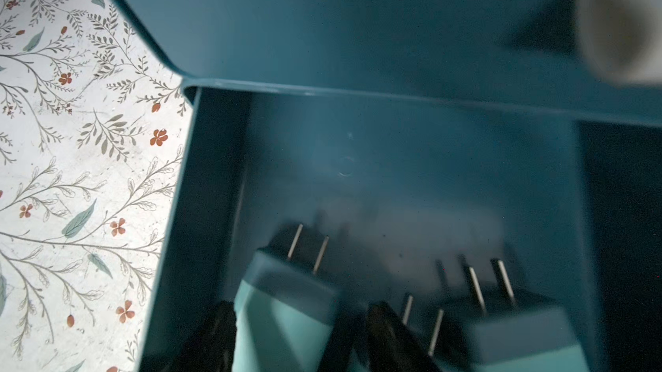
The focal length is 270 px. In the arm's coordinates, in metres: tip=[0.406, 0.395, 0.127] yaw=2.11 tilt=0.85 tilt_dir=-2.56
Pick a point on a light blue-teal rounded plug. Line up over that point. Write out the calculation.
Light blue-teal rounded plug: pixel (286, 324)
Where the gripper would land: (308, 314)
Offset right in the picture ≈ -0.008 m
Offset up in the picture ≈ -0.004 m
Picture right, in the arm's axes = (cos(yaw), sin(yaw)) = (cos(2.11), sin(2.11)) = (-0.513, 0.858)
Picture up, in the arm's axes = (-sin(yaw), cos(yaw)) = (-0.858, -0.513)
Move = offset right * picture right + offset up * picture up = -0.008 * (-0.513, 0.858) + (-0.004) * (-0.858, -0.513) = (0.008, -0.005) m
Goal = tip + move = (0.406, 0.395) + (0.008, -0.005) = (0.414, 0.390) m
Distance to move = sqrt(0.008^2 + (-0.005)^2) = 0.009 m
Lined up before moving (within 0.02 m)? 0.009 < 0.02, so yes
